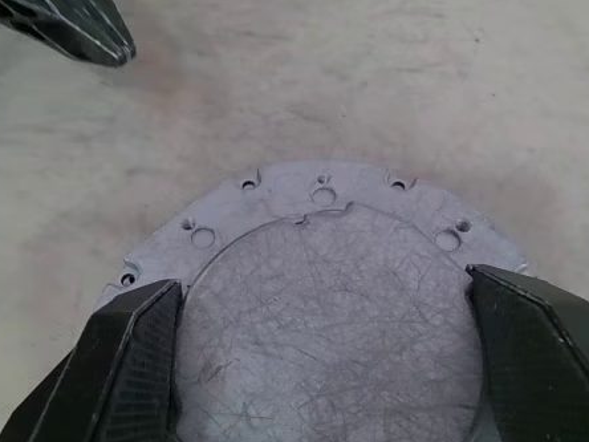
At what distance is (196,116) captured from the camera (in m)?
0.146

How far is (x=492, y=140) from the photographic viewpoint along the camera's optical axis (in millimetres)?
142

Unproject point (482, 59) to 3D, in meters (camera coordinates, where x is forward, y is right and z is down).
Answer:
(0.157, 0.055, -0.047)

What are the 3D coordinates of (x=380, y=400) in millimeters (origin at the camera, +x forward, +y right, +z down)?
(89, 15, 31)

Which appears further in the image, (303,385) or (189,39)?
(189,39)

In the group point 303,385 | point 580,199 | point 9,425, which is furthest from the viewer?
point 580,199

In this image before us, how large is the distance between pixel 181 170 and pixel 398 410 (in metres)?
0.082

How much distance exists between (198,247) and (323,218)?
2.6cm

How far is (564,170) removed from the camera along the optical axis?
0.449 ft

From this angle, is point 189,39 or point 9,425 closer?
point 9,425

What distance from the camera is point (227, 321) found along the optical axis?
0.096 metres

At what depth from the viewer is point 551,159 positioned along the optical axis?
139 mm

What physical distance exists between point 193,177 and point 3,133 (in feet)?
0.190

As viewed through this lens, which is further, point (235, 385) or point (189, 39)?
point (189, 39)

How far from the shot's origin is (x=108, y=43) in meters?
0.126

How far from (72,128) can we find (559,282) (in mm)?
132

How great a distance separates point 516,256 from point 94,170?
0.105 m

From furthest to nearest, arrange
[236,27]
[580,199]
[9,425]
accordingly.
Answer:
1. [236,27]
2. [580,199]
3. [9,425]

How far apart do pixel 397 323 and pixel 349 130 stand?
65 millimetres

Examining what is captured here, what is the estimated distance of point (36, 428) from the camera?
0.192 feet

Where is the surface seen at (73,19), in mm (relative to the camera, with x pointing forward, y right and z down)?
(123, -52, -48)

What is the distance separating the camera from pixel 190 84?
6.00 inches

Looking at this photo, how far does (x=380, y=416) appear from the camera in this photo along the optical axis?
0.088 meters
